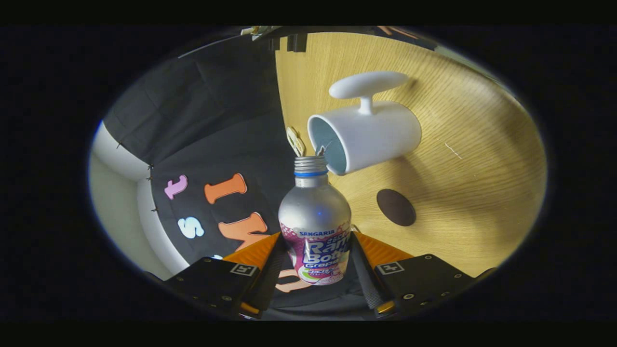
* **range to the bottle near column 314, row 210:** 105mm.
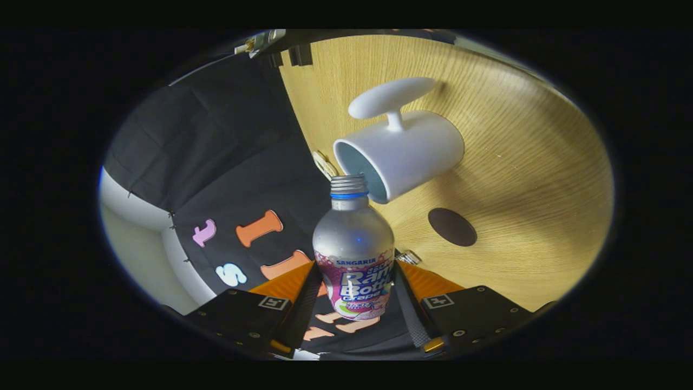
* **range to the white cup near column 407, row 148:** 105mm.
